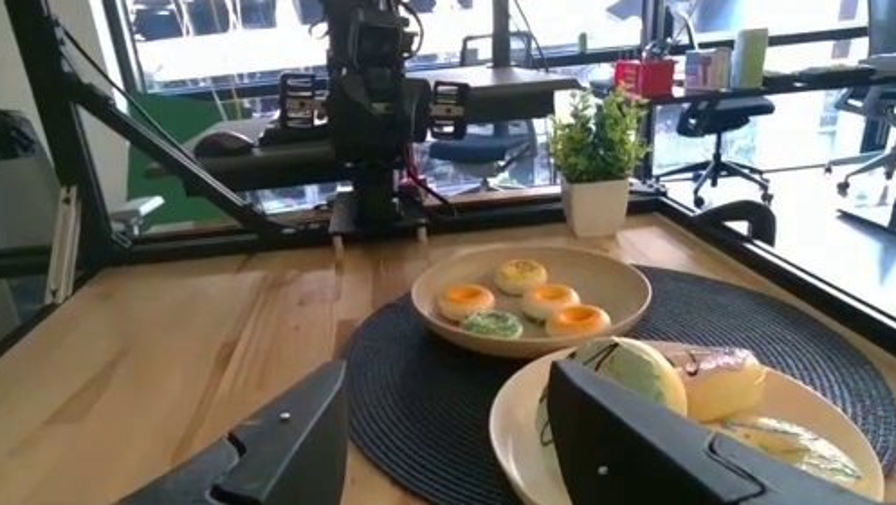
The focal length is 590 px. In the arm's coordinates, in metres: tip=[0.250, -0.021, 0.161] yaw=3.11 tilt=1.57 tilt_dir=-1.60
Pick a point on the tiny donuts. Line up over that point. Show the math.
Tiny donuts: pixel (530, 300)
Spot straight below the gripper: below the picture
Offset right in the picture ~ 0.083 m
Offset up in the picture ~ 0.364 m
Picture right, in the arm's axes = (cos(yaw), sin(yaw)) = (cos(3.11), sin(3.11)) = (-1.000, 0.032)
Picture up, in the arm's axes = (-sin(yaw), cos(yaw)) = (-0.032, -1.000)
Move = offset right * picture right + offset up * picture up = 0.083 * (-1.000, 0.032) + 0.364 * (-0.032, -1.000) = (-0.095, -0.361) m
Target = tip + move = (0.250, -0.021) + (-0.095, -0.361) = (0.155, -0.382) m
Distance to move = sqrt((-0.095)**2 + (-0.361)**2) = 0.373 m
Lined up to begin with (within 0.02 m)? 0.373 >= 0.02, so no
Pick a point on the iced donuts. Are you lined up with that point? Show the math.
Iced donuts: pixel (577, 320)
Spot straight below the gripper: below the picture
Offset right in the picture ~ 0.109 m
Offset up in the picture ~ 0.316 m
Picture right, in the arm's axes = (cos(yaw), sin(yaw)) = (cos(3.11), sin(3.11)) = (-1.000, 0.032)
Picture up, in the arm's axes = (-sin(yaw), cos(yaw)) = (-0.032, -1.000)
Move = offset right * picture right + offset up * picture up = 0.109 * (-1.000, 0.032) + 0.316 * (-0.032, -1.000) = (-0.119, -0.313) m
Target = tip + move = (0.250, -0.021) + (-0.119, -0.313) = (0.131, -0.334) m
Distance to move = sqrt((-0.119)**2 + (-0.313)**2) = 0.335 m
Lined up (within 0.02 m)? 0.335 >= 0.02, so no
